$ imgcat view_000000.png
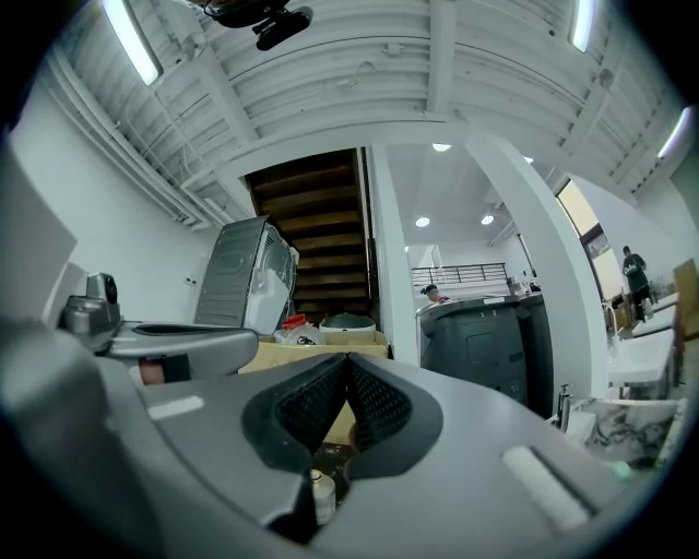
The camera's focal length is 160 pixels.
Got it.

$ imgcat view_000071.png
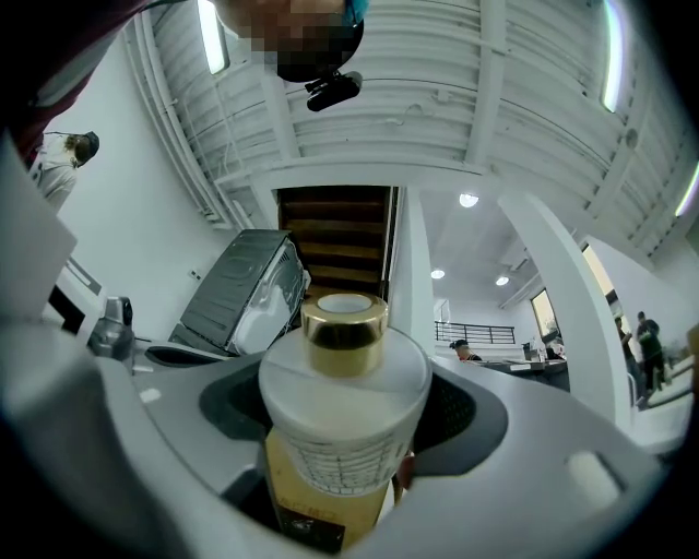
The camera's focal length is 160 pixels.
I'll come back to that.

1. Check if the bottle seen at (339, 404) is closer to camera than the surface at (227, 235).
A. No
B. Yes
B.
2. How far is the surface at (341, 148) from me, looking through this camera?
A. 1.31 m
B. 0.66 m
A.
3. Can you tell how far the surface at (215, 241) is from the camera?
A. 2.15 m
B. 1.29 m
A.
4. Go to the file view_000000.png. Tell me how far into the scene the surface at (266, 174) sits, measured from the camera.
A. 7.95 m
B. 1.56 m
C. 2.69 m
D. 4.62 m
B.
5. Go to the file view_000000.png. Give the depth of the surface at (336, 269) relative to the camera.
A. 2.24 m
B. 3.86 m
A.
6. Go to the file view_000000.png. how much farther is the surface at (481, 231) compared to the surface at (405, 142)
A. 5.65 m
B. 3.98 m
B.
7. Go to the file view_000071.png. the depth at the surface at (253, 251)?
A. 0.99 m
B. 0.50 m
A.
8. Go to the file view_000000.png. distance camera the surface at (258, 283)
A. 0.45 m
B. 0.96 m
B.
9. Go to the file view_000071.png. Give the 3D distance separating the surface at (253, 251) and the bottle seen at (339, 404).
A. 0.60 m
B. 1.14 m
B.
